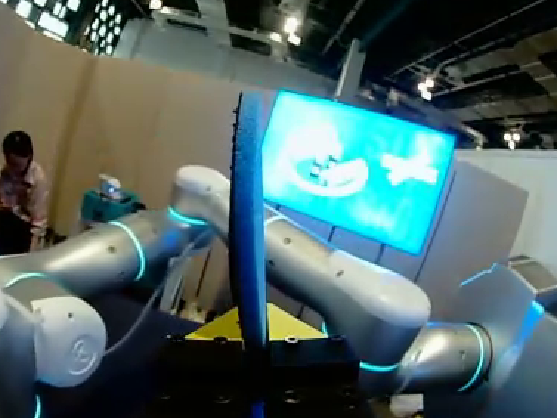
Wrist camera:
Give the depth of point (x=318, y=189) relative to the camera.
It's 1.712 m away.

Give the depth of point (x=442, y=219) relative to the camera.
It's 2.194 m away.

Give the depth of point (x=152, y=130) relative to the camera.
It's 2.302 m away.

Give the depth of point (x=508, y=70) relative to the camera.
It's 4.466 m away.

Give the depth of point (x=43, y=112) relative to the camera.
It's 1.964 m away.

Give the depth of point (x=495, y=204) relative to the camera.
It's 2.117 m away.

